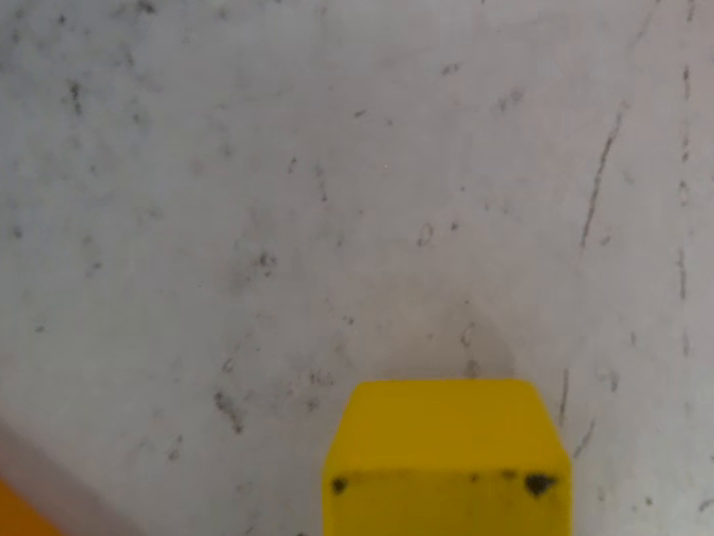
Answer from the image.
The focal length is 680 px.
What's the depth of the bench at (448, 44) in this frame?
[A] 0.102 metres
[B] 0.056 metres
A
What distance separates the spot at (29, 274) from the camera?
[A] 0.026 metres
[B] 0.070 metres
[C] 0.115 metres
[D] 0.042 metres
C
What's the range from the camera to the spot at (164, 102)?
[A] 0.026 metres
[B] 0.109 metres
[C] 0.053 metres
B
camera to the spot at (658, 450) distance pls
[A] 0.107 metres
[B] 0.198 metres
A
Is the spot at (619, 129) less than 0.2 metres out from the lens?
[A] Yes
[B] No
A
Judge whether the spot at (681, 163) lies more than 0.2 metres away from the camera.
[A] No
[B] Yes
A
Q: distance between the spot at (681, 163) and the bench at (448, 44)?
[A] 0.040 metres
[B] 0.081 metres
A
